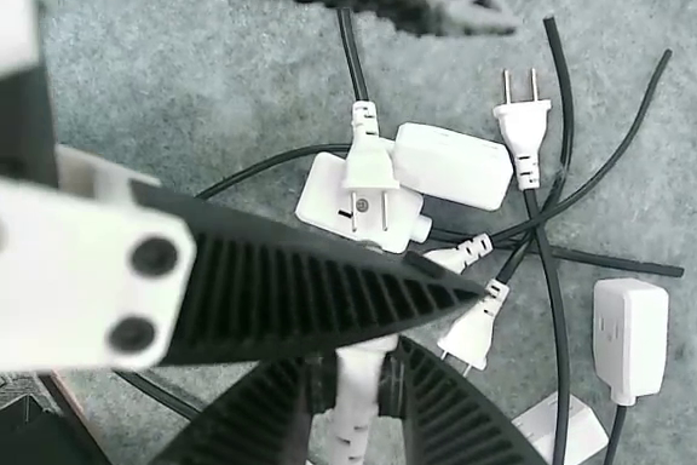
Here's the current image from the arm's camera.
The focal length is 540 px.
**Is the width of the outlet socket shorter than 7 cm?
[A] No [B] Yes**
[B] Yes

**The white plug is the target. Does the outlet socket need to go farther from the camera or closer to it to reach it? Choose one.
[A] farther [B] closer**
[B] closer

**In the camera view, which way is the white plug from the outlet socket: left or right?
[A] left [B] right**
[A] left

